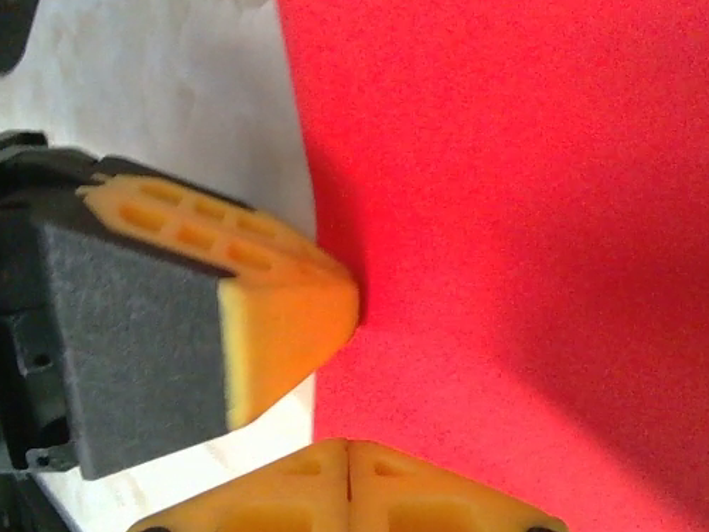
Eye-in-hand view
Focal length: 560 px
Quick one: depth of the paper located at [527, 197]?
A: 41.4 centimetres B: 5.3 centimetres C: 20.8 centimetres D: 10.5 centimetres
D: 10.5 centimetres

Can you tell how far pixel [551, 369] is from the camera?
A: 5.7 centimetres B: 10.6 centimetres
B: 10.6 centimetres

In terms of depth, which comes first from the camera: pixel [51, 115] or pixel [27, 522]?
A: pixel [27, 522] B: pixel [51, 115]
B: pixel [51, 115]

